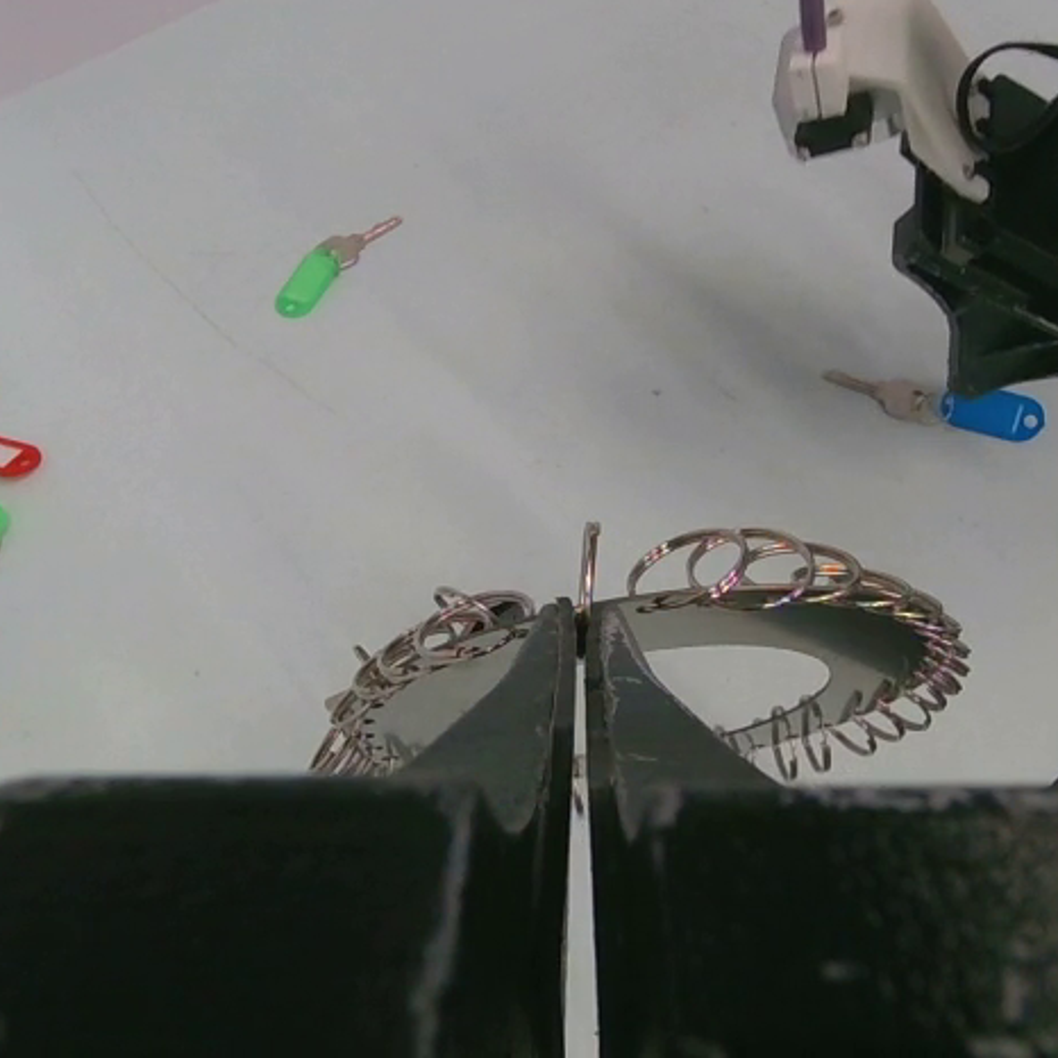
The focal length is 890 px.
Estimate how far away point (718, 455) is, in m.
0.43
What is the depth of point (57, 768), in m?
0.36
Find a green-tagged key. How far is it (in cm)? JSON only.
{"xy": [339, 253], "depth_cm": 49.4}
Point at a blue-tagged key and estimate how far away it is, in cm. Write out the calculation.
Position in the image: (1009, 416)
Opposite edges: (941, 399), (1042, 424)
Size in the image = √((1042 - 941)² + (424 - 399)²) = 104 px
Physical size ≈ 4.9 cm
Distance from the camera = focal length · physical size / size in the image = 890 · 4.9 / 104 = 41.9 cm
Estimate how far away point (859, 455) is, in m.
0.43
